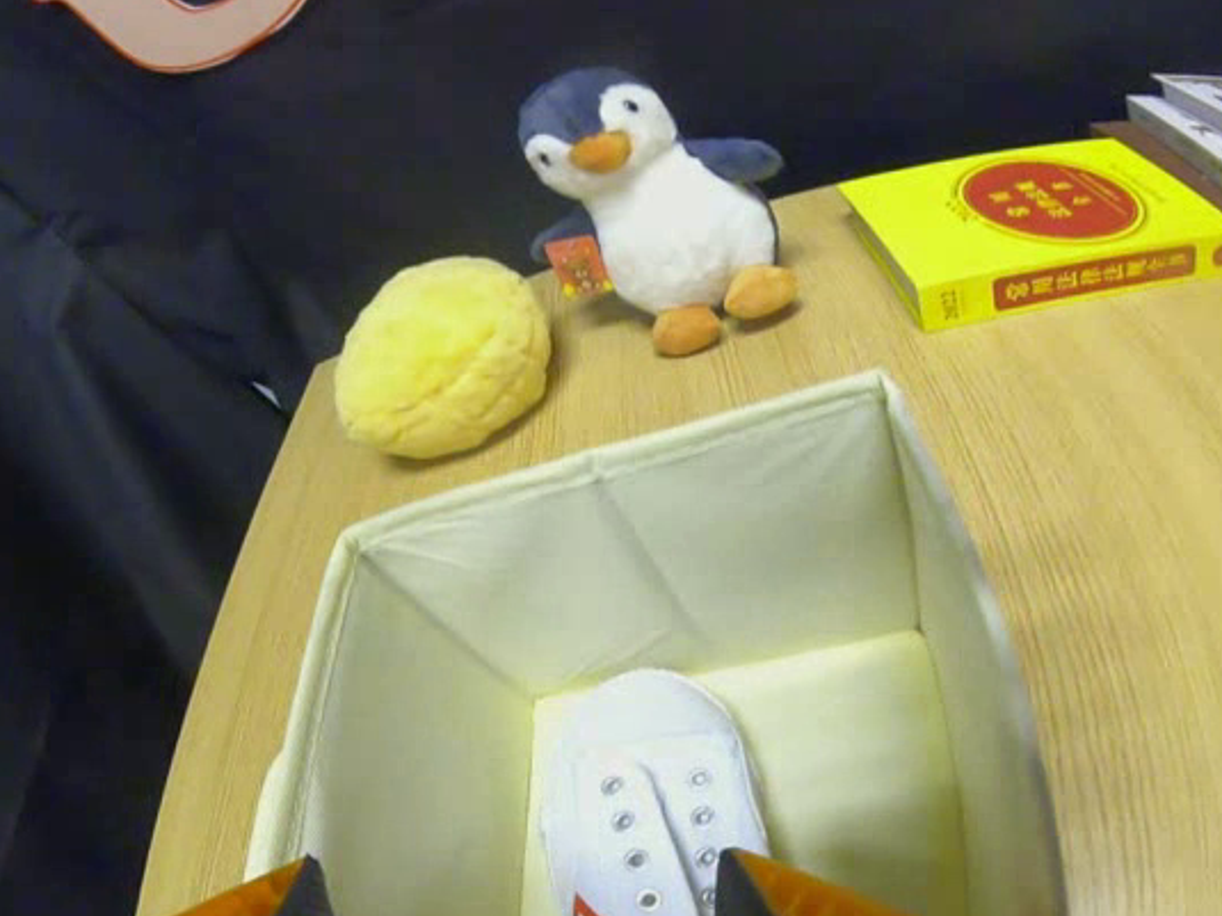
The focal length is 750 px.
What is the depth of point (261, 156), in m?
0.65
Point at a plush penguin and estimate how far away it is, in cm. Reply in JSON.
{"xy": [677, 215], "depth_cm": 41.6}
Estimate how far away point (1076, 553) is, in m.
0.27
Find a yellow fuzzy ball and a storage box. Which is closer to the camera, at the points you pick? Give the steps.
Yellow fuzzy ball: pixel (444, 364), depth: about 45.7 cm
Storage box: pixel (736, 547), depth: about 24.9 cm
Comparison: 24.9 < 45.7
Closer to the camera: storage box
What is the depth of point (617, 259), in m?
0.46
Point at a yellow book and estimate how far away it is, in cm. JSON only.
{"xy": [1031, 227], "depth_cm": 35.1}
